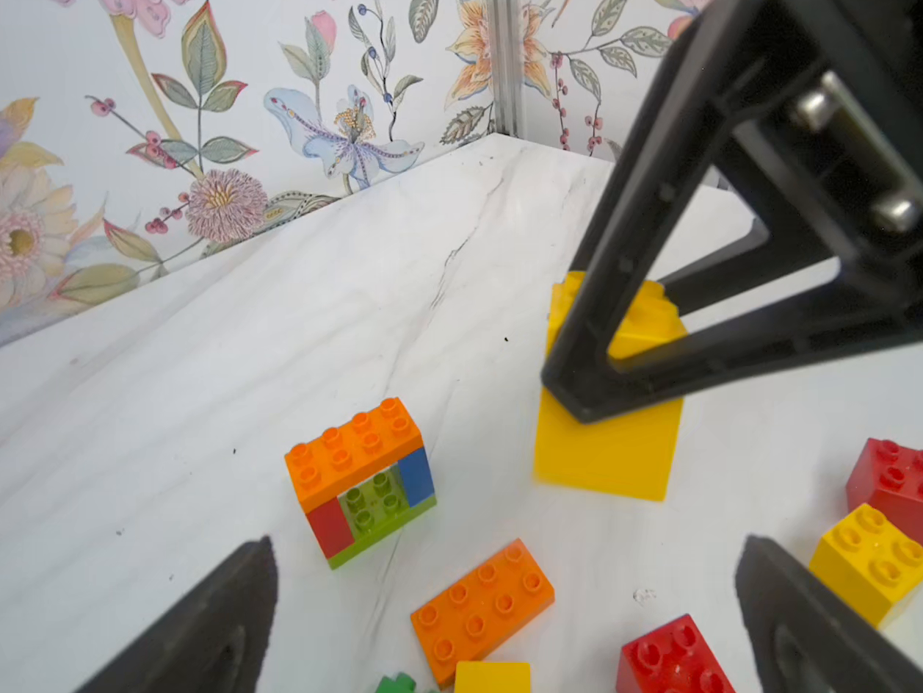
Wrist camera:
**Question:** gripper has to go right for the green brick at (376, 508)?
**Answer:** No.

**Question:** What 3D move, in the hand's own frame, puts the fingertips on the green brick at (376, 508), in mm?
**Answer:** left: 71, down: 127, forward: 123

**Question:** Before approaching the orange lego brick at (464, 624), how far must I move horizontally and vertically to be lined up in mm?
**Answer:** left: 21, down: 144

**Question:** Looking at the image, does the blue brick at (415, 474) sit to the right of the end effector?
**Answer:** No.

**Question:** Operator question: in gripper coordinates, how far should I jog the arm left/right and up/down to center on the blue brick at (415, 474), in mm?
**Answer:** left: 51, down: 116

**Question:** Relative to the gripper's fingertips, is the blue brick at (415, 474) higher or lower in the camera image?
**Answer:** Higher.

